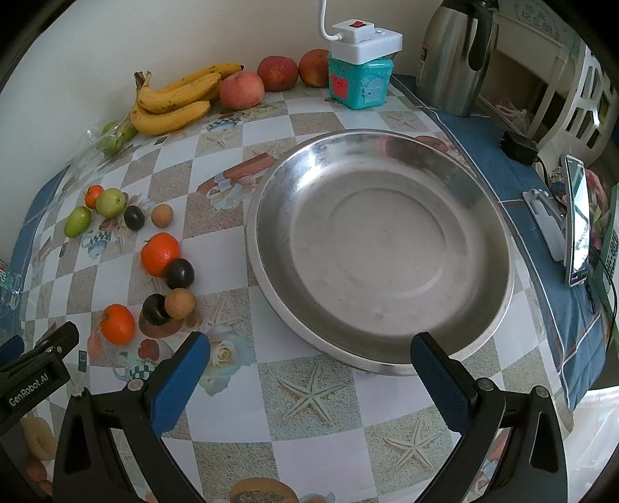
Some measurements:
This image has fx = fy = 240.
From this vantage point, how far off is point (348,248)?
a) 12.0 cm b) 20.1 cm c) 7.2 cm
b
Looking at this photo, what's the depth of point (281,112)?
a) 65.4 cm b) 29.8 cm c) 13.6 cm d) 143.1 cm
b
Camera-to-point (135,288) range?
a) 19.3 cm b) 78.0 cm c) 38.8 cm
a
